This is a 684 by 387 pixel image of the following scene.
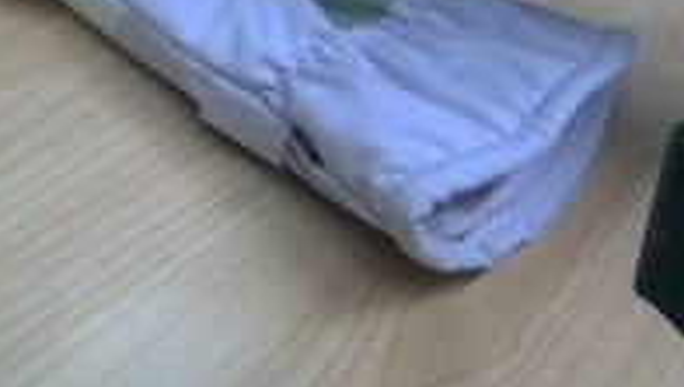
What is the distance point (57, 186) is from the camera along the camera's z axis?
17.7 cm

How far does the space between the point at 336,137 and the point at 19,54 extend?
0.108 meters

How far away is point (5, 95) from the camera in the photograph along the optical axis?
0.198 metres

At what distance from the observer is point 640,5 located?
0.329 metres

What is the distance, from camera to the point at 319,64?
189 mm

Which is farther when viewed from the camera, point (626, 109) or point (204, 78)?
point (626, 109)

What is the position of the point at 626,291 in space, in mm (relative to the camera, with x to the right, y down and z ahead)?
(65, 22, 196)

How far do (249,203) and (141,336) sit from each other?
0.161ft

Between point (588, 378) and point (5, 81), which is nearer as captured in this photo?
point (588, 378)

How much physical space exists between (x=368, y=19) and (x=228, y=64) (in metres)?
0.047

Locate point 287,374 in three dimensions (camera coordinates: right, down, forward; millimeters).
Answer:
(-11, 36, 155)

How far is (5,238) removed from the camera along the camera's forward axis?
16.1 cm

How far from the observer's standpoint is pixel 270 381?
152 millimetres

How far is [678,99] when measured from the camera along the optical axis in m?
0.274

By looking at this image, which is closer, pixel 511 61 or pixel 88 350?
pixel 88 350

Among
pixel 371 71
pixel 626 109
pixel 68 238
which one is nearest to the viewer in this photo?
pixel 68 238

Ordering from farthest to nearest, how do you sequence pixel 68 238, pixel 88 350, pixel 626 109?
pixel 626 109 > pixel 68 238 > pixel 88 350

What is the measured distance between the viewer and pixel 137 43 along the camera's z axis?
0.209 meters

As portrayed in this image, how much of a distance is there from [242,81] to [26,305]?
0.077 metres

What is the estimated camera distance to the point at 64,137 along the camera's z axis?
0.192 meters

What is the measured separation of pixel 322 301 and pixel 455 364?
30 millimetres

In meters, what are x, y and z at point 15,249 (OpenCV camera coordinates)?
(-0.072, 0.013, 0.160)

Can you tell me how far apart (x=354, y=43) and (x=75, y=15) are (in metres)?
0.102
